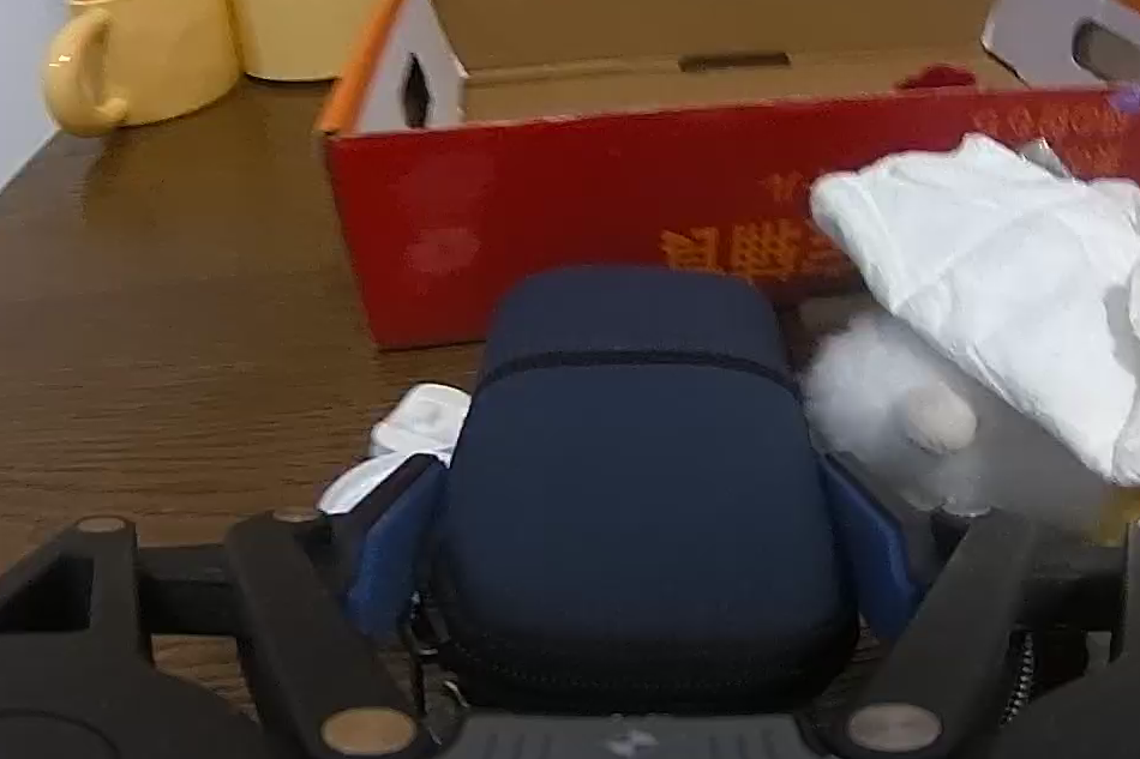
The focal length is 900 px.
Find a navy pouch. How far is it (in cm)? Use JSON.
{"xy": [636, 523], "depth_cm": 12.2}
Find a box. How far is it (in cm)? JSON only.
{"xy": [629, 166], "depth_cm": 23.5}
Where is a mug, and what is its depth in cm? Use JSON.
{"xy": [143, 52], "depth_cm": 42.3}
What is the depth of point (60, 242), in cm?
33.3
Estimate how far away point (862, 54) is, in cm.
46.8
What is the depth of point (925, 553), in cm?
10.2
